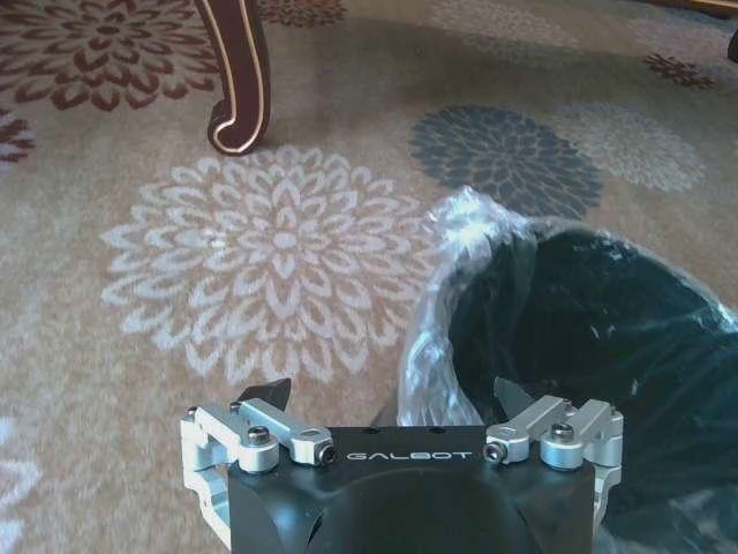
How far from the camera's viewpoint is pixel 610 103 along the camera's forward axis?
1106 millimetres

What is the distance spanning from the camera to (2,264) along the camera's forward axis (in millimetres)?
530

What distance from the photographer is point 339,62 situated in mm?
1001

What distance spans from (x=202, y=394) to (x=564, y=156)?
803 millimetres

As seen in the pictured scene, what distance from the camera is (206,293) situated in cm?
55.3

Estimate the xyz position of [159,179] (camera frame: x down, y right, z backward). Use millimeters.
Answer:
(-154, -312, -667)

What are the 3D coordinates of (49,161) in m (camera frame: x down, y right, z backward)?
(-0.179, -0.468, -0.654)

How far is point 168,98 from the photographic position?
802 mm

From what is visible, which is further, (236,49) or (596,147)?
(596,147)

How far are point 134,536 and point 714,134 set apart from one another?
4.532 ft

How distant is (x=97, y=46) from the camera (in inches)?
34.31

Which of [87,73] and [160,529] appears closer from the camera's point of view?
[160,529]

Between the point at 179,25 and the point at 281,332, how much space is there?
0.829 meters

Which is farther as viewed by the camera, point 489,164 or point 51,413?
point 489,164

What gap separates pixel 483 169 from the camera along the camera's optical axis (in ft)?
2.721

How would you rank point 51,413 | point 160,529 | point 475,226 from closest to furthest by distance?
point 475,226 < point 160,529 < point 51,413

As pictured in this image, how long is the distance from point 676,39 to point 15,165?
1885 mm

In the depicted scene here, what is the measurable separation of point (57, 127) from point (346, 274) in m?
0.520

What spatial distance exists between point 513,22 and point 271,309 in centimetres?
127.7

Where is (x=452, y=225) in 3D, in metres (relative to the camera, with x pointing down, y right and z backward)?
(-0.039, 0.055, -0.305)

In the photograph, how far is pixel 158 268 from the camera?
565mm

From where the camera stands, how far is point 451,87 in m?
1.019

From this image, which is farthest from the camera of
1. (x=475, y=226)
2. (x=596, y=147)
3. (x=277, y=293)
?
(x=596, y=147)
